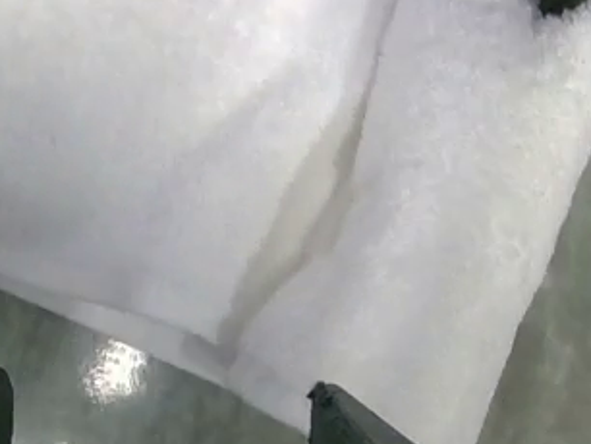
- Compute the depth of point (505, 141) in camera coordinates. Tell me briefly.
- The depth is 0.241 meters.
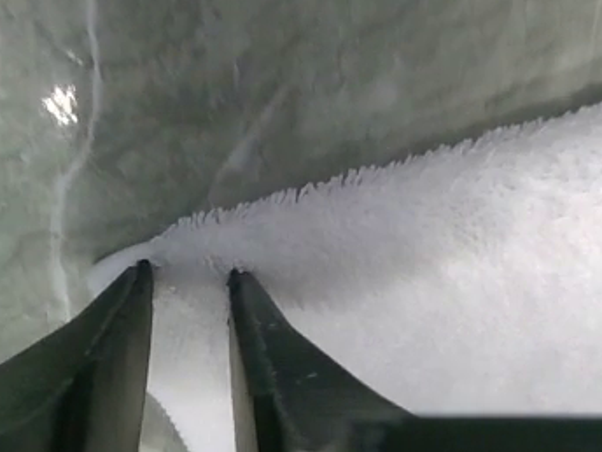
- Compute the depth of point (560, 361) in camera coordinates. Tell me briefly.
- The depth is 0.171 meters.
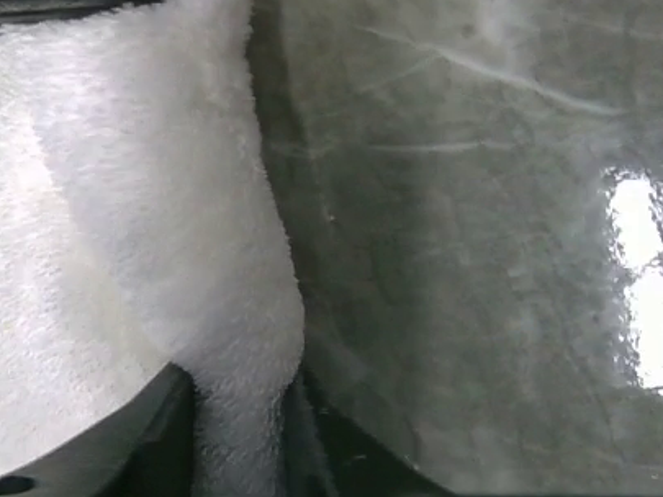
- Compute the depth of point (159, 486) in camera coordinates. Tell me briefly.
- The depth is 0.088 meters.
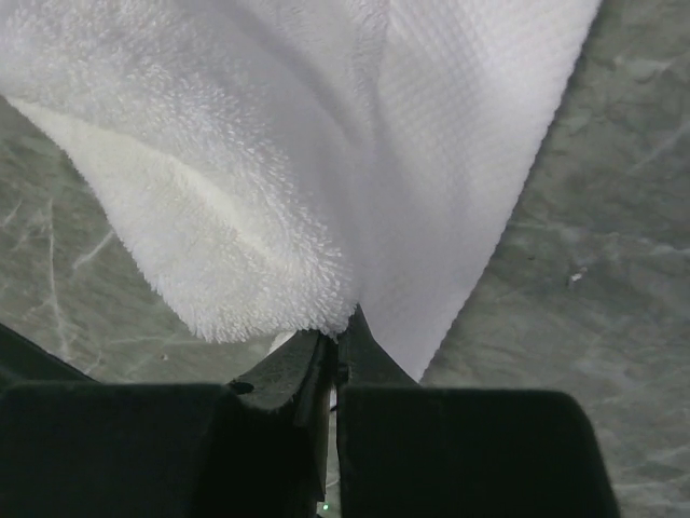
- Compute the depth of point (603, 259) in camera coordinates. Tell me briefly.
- The depth is 0.181 meters.
